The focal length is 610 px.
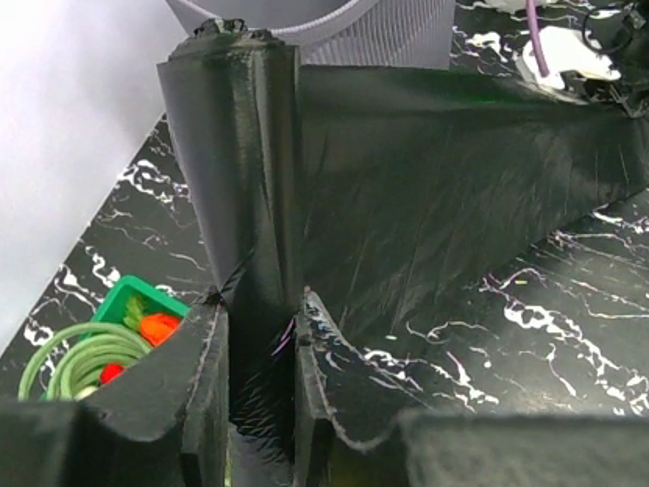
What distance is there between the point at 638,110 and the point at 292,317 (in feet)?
1.962

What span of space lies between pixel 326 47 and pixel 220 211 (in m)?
0.372

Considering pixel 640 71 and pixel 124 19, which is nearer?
pixel 640 71

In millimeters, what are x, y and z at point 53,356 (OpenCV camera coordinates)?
(-323, 135, 702)

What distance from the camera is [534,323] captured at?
2.017 ft

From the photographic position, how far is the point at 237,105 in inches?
4.25

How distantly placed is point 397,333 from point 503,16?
42.3 cm

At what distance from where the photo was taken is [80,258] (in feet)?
2.460

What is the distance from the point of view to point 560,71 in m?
0.556

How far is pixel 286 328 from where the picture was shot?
0.123 m

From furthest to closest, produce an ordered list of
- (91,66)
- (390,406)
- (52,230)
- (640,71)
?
(52,230)
(91,66)
(640,71)
(390,406)

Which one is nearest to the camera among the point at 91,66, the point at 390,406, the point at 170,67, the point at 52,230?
the point at 390,406

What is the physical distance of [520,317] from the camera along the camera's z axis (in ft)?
2.032

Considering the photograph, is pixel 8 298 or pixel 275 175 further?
pixel 8 298

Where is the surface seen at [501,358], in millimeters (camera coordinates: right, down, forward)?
(170, 110, 607)

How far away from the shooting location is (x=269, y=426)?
5.09 inches

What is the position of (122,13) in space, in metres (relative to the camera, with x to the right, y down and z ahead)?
(-0.234, -0.267, 0.678)

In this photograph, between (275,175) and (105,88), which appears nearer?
(275,175)

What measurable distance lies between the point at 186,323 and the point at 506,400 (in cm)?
53.8

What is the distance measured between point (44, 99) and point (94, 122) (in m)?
0.086

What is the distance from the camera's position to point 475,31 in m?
0.766

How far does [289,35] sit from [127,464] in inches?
16.64

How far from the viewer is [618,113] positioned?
595 millimetres
